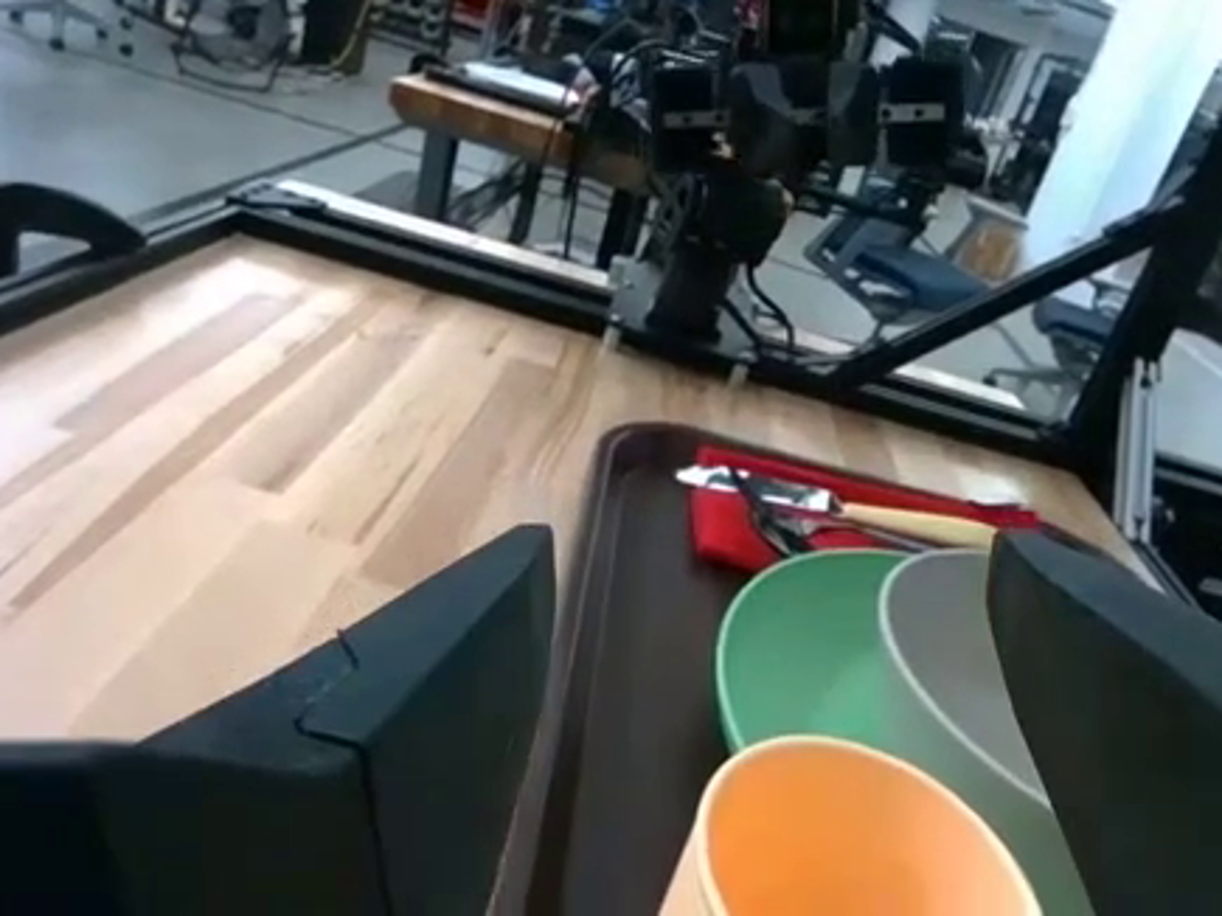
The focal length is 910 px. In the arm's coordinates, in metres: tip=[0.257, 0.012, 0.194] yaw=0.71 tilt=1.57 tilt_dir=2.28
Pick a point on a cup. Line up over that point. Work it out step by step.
Cup: pixel (855, 833)
Where the gripper would land: below the image
Offset right in the image ~ 0.065 m
Offset up in the image ~ 0.099 m
Image right, in the arm's axes = (cos(yaw), sin(yaw)) = (cos(0.71), sin(0.71)) = (0.758, 0.652)
Image up, in the arm's axes = (-sin(yaw), cos(yaw)) = (-0.652, 0.758)
Move = offset right * image right + offset up * image up = 0.065 * (0.758, 0.652) + 0.099 * (-0.652, 0.758) = (-0.015, 0.117) m
Goal = tip + move = (0.257, 0.012) + (-0.015, 0.117) = (0.242, 0.129) m
Distance to move = sqrt((-0.015)**2 + 0.117**2) = 0.118 m
Lined up before the move (within 0.02 m)? 0.118 >= 0.02, so no
